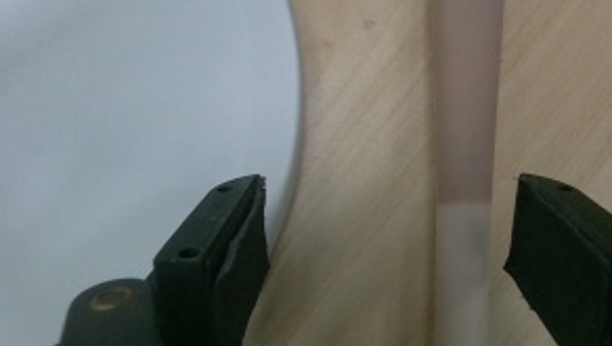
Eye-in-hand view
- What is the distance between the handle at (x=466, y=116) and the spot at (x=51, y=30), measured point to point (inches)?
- ~4.6 in
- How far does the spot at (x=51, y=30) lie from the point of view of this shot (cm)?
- Around 12.8 cm.
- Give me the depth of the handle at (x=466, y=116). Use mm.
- Looks like 131 mm.
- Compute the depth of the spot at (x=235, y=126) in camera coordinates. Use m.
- The camera is 0.121 m from the spot at (x=235, y=126).
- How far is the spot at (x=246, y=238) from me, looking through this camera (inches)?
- It's 3.3 in away.
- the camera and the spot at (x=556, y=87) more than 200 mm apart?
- No
